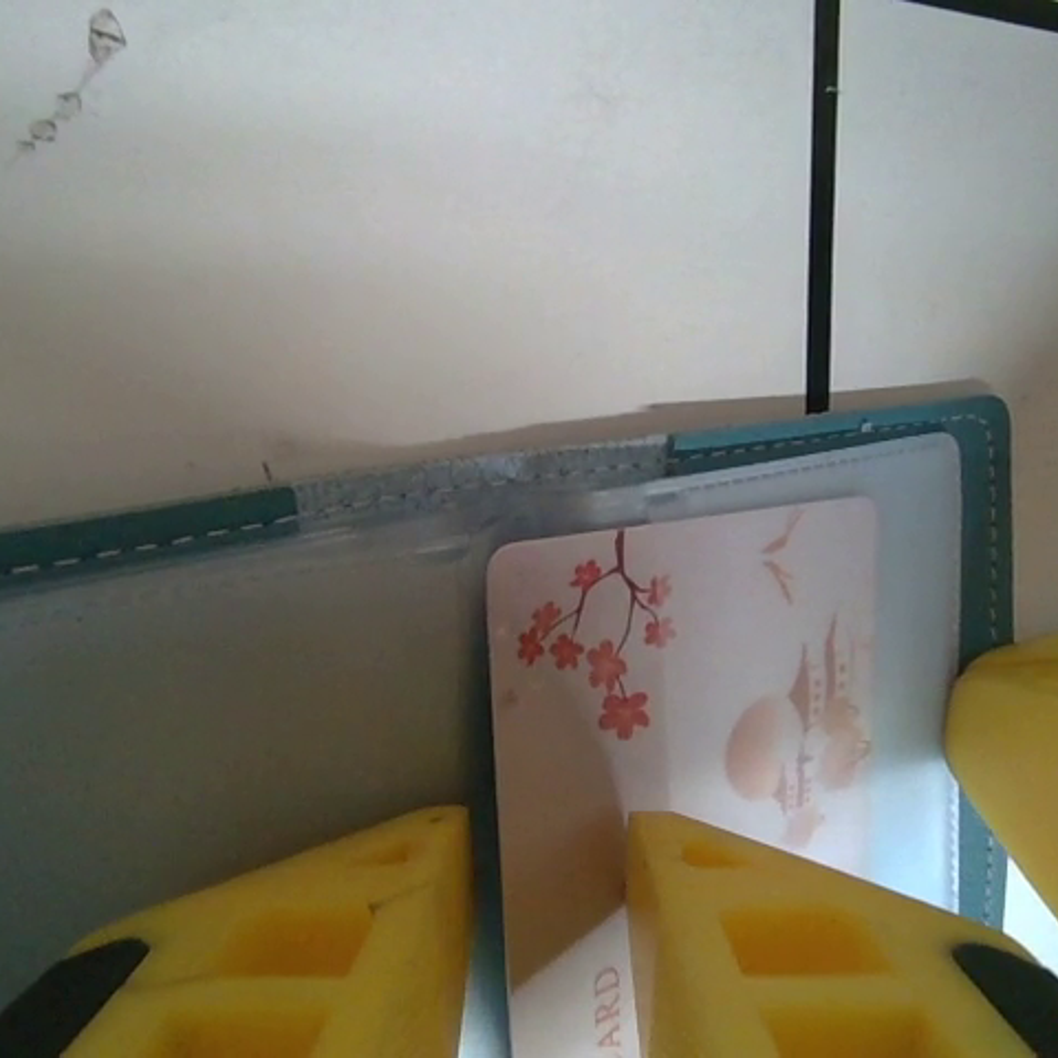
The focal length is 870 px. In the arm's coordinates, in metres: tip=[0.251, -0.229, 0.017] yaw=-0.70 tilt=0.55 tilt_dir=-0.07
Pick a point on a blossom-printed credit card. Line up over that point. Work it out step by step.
Blossom-printed credit card: at (684, 662)
Spot straight below the gripper: (533, 836)
Offset right in the image ≈ 0.020 m
Offset up in the image ≈ 0.017 m
Image right, in the arm's axes = (cos(yaw), sin(yaw)) = (cos(-0.70), sin(-0.70)) = (0.765, -0.644)
Image up, in the arm's axes = (-sin(yaw), cos(yaw)) = (0.644, 0.765)
Move = offset right × image right + offset up × image up = 0.020 × (0.765, -0.644) + 0.017 × (0.644, 0.765) = (0.026, 0.000) m
New position = tip + move = (0.251, -0.229) + (0.026, 0.000) = (0.277, -0.229) m
Length of the move = √(0.026² + 0.000²) = 0.026 m
Lined up before moving (within 0.02 m)? 0.026 ≥ 0.02, so no
